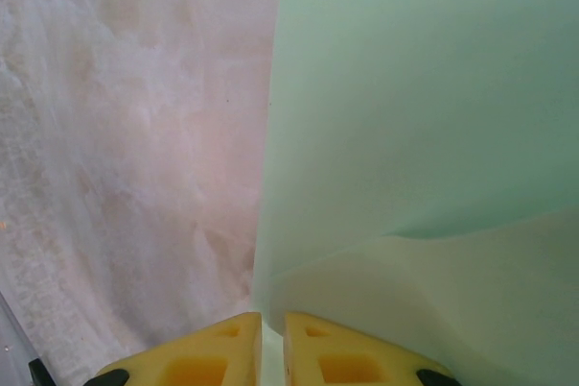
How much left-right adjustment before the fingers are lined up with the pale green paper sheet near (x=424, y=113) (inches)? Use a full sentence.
Measured sideways from the fingers, the position of the pale green paper sheet is 0.9 inches to the right.
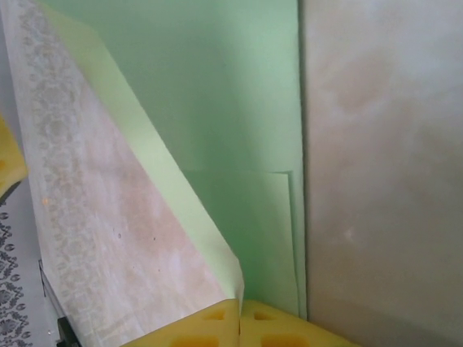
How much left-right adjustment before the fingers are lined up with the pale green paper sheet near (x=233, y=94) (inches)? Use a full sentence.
Measured sideways from the fingers, the position of the pale green paper sheet near (x=233, y=94) is 0.1 inches to the left.
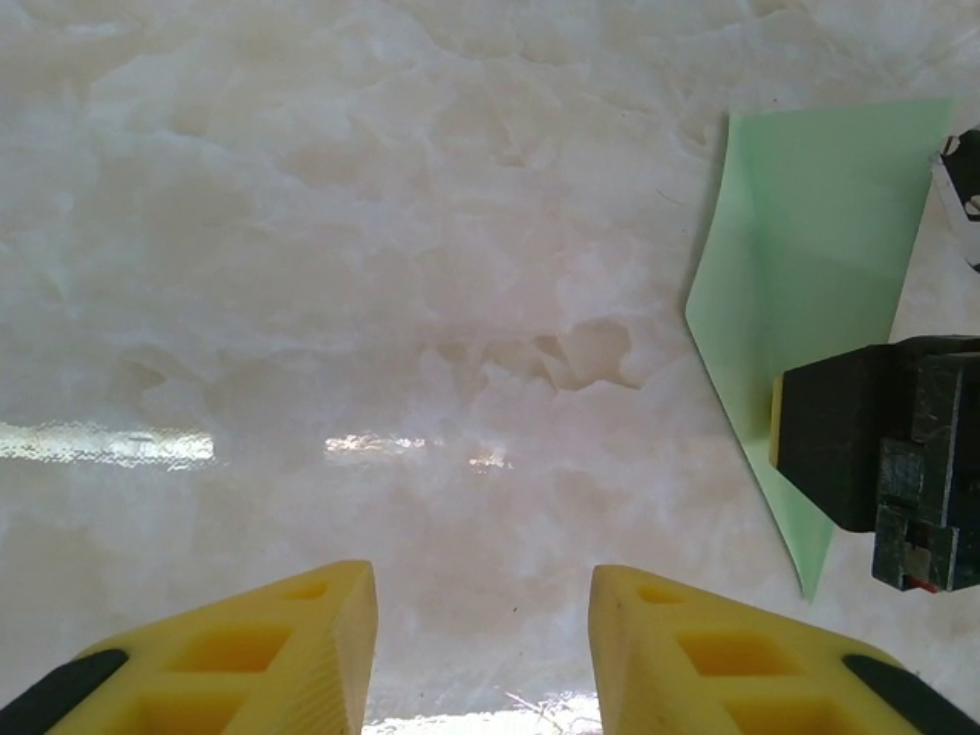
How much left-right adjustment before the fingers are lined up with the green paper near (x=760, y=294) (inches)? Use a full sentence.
Measured sideways from the fingers, the position of the green paper is 4.6 inches to the right.
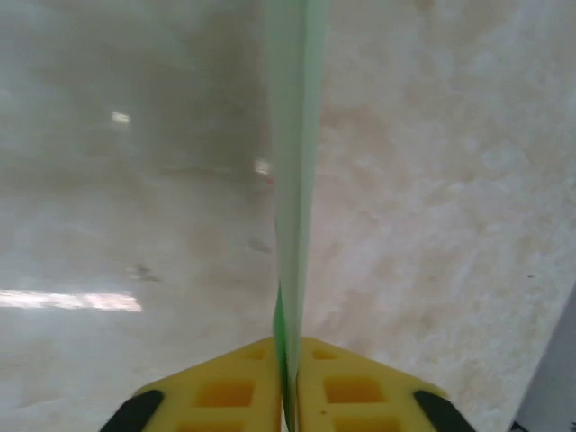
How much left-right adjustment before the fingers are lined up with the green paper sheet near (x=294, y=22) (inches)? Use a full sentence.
Measured sideways from the fingers, the position of the green paper sheet is 0.1 inches to the right.
